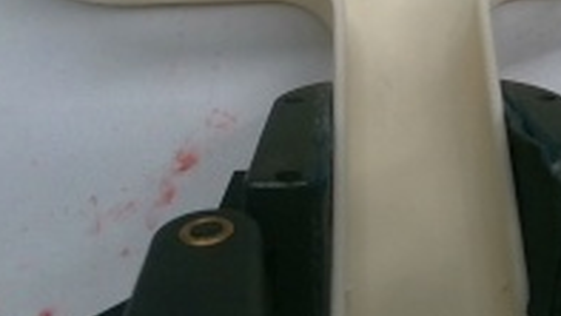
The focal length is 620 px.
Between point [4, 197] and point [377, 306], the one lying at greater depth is point [4, 197].
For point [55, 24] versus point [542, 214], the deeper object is point [55, 24].
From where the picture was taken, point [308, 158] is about 8.2 centimeters away.
